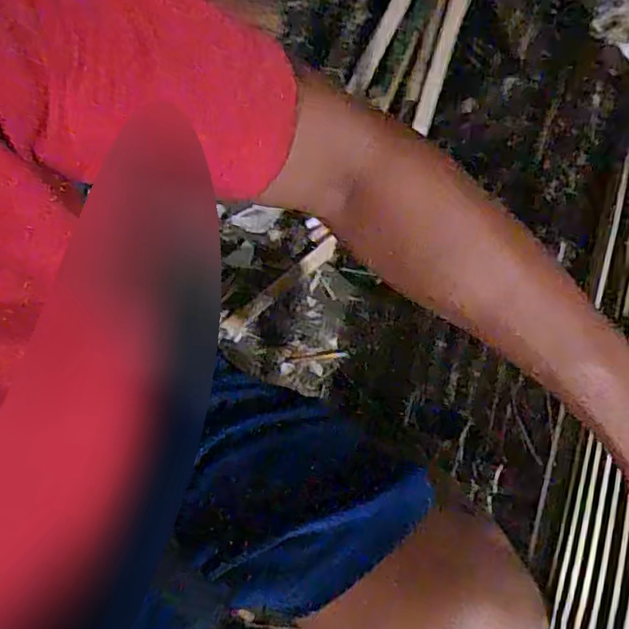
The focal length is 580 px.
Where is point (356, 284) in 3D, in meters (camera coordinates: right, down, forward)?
(0.060, -0.043, 0.835)

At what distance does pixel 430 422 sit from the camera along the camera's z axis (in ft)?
2.582

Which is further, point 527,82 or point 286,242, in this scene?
point 527,82

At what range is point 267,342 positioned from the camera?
0.825m

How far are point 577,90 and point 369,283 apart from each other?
46.9 cm

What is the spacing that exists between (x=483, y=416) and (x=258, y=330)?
32.8cm

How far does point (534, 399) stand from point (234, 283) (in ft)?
1.441

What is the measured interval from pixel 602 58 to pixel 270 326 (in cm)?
65.4

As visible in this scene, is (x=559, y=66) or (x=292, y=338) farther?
(x=559, y=66)

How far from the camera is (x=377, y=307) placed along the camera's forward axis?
0.825 metres

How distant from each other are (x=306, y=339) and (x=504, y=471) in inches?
12.33

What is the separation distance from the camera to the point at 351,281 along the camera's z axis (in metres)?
0.837

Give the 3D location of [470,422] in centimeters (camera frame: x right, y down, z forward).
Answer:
(20.7, 14.4, 77.3)

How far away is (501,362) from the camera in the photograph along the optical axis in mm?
775

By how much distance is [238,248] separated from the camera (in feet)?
2.840

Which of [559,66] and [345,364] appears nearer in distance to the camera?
[345,364]

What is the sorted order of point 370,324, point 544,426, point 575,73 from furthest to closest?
point 575,73
point 370,324
point 544,426

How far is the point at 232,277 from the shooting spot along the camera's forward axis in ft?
2.795

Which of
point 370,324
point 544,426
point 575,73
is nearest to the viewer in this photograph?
point 544,426

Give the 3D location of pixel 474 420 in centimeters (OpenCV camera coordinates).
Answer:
(21.3, 14.1, 77.4)

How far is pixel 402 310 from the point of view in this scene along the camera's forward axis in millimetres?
815

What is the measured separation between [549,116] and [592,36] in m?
0.137

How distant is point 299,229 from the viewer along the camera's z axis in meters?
0.865
